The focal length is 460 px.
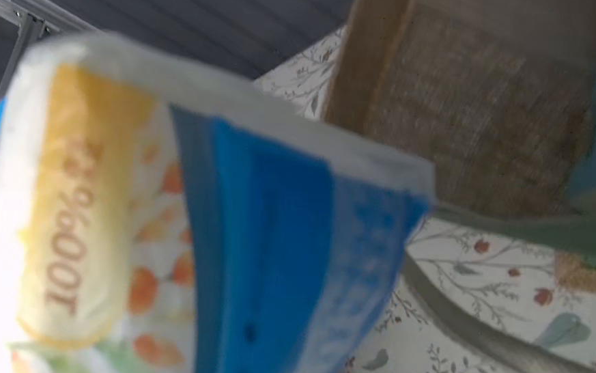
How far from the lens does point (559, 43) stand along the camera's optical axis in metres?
0.304

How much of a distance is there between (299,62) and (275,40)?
61 millimetres

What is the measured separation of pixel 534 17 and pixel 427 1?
0.191ft

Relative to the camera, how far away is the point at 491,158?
29.5 cm

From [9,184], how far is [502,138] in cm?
28.0

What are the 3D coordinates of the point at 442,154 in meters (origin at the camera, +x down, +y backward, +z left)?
(-0.013, -0.285, -0.069)

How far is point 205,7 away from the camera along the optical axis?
2.315 feet

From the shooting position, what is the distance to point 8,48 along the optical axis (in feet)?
2.267

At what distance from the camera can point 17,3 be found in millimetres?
692

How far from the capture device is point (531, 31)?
0.298 metres

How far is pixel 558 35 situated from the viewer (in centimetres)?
30.4

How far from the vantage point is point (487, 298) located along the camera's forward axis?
397mm

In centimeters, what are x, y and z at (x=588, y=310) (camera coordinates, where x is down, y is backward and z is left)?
(7.5, -35.4, -16.7)

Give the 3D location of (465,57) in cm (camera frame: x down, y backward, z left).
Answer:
(-5.9, -28.5, -7.7)

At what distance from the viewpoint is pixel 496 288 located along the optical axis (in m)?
0.397

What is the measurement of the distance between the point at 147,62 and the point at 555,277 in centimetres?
36.9
